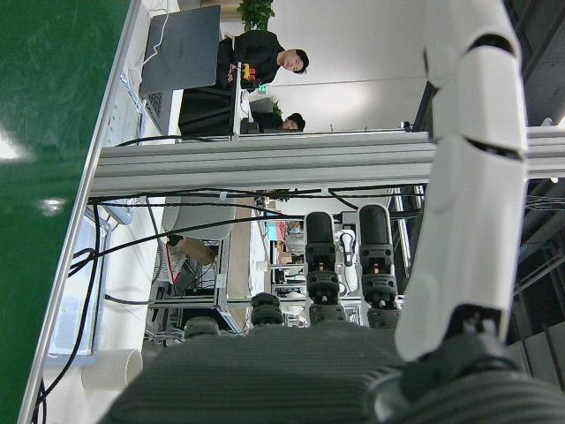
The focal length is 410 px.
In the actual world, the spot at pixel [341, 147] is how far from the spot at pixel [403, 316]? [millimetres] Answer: 431 mm
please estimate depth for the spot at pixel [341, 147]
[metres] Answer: 0.507 m
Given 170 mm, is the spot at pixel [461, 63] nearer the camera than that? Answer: yes
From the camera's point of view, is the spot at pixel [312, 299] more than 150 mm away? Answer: yes
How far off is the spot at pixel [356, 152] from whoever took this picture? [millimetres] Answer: 502 mm
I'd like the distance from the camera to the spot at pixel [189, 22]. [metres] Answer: 1.212 m
